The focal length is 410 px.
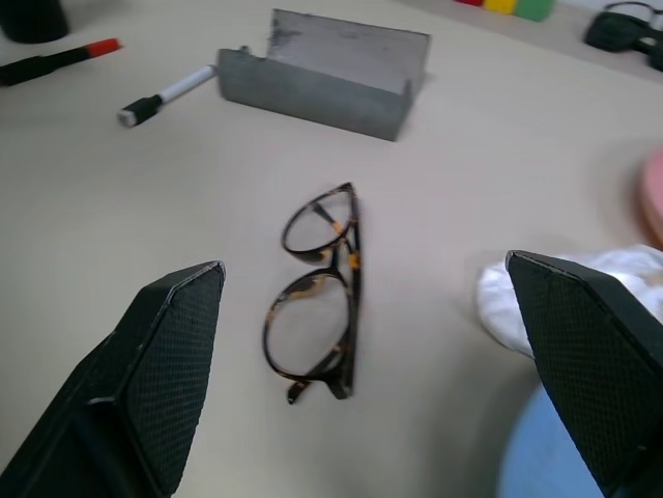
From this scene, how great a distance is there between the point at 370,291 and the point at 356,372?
4.9 centimetres

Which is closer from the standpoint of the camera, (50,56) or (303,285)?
(303,285)

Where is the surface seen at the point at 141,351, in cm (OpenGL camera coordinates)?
(-2.8, -1.6, -6.2)

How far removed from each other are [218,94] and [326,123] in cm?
10.7

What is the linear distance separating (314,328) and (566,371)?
0.14m

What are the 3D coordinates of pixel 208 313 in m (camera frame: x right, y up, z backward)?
(-0.026, -0.015, -0.090)

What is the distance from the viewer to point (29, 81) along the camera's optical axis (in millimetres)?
357

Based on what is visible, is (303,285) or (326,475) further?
(303,285)

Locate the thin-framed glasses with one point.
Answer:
(321, 289)

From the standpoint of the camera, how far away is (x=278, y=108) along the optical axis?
33.6cm

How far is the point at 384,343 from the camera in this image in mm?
201

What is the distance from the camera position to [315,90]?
0.32m

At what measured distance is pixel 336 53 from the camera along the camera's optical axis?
38.3 cm

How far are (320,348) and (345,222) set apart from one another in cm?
8.9

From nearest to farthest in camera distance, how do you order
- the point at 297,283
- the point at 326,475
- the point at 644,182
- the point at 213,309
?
the point at 213,309 < the point at 326,475 < the point at 297,283 < the point at 644,182

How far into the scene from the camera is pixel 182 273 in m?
0.09

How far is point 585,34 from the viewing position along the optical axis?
499mm

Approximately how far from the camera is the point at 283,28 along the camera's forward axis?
38.7cm
